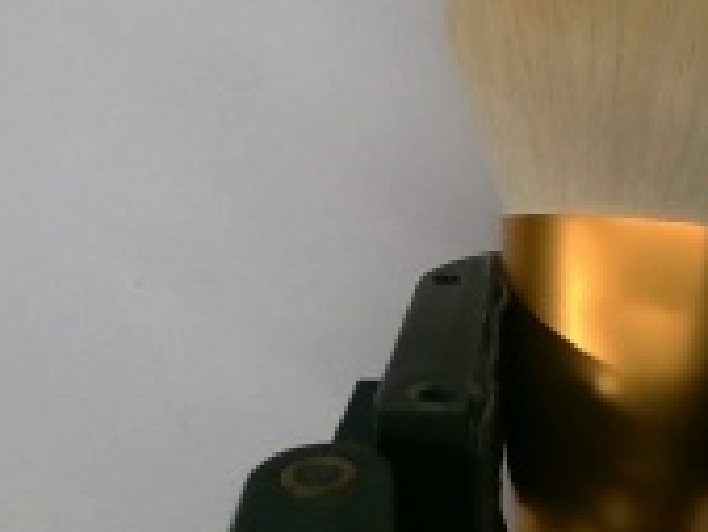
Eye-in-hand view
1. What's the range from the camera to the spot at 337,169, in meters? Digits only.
0.132
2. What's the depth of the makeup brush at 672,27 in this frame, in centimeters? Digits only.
6.8
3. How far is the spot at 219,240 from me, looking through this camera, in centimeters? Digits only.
13.6
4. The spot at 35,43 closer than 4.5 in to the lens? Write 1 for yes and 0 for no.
0
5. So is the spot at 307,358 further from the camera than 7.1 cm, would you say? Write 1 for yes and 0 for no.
1
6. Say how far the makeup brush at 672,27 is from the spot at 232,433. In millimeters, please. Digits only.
86
